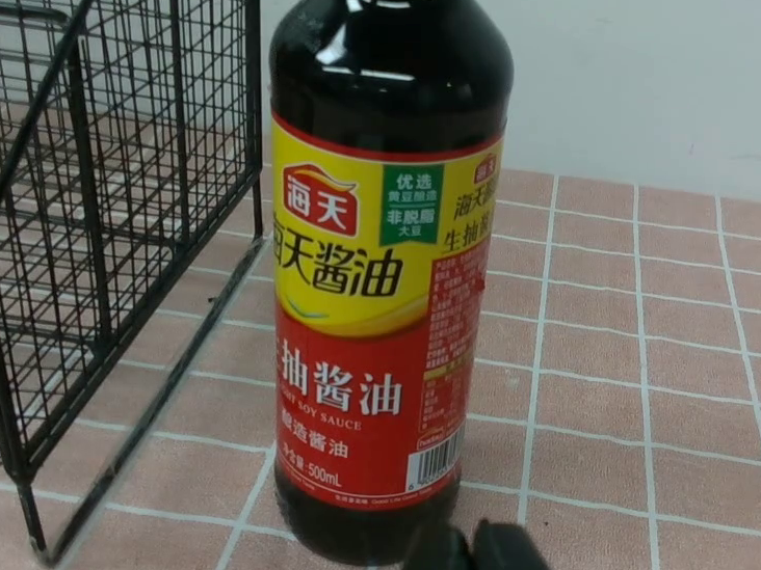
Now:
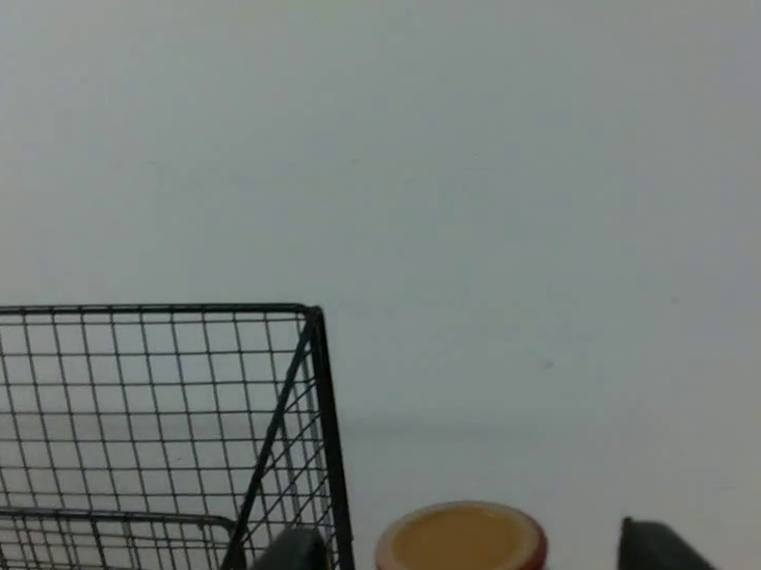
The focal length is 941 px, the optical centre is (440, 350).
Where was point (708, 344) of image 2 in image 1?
out of view
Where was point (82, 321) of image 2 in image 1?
out of view
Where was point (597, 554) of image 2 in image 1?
hidden
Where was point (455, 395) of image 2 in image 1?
out of view
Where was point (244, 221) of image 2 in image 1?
out of view
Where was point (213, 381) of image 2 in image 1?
out of view
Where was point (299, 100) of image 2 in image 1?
out of view
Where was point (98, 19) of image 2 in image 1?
out of view
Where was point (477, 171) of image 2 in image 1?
out of view
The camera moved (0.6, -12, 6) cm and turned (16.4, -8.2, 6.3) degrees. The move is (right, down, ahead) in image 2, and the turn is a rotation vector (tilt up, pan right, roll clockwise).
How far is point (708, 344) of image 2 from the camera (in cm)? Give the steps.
Same point in image 1: out of view, so can't triangulate
Estimated depth ≈ 47.2 cm
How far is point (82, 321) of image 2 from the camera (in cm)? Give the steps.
Same point in image 1: out of view, so can't triangulate
Estimated depth ≈ 51.1 cm
